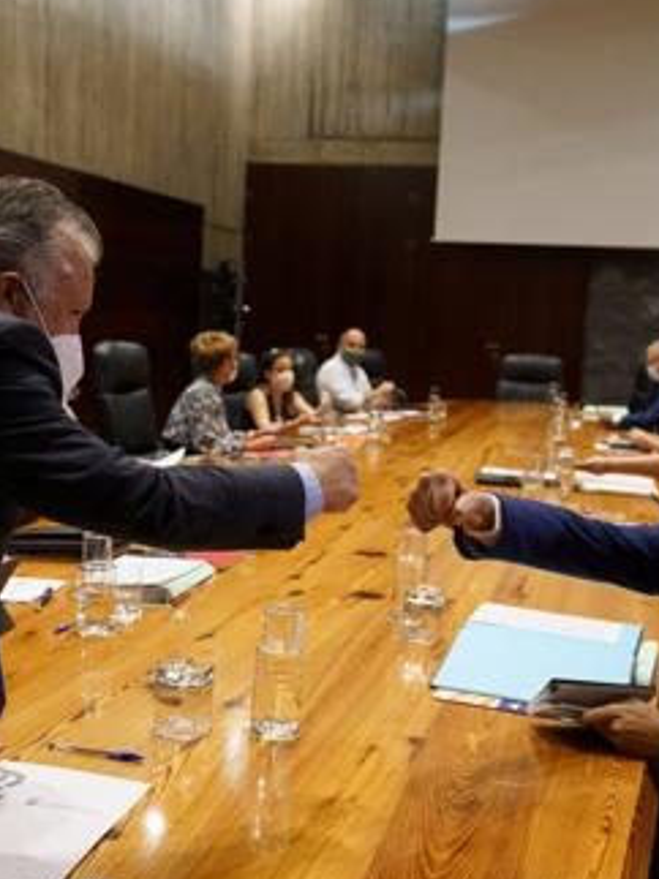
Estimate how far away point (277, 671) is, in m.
1.49
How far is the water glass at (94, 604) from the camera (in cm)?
191.4
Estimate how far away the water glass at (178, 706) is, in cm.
151.3
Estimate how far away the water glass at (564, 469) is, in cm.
395.0
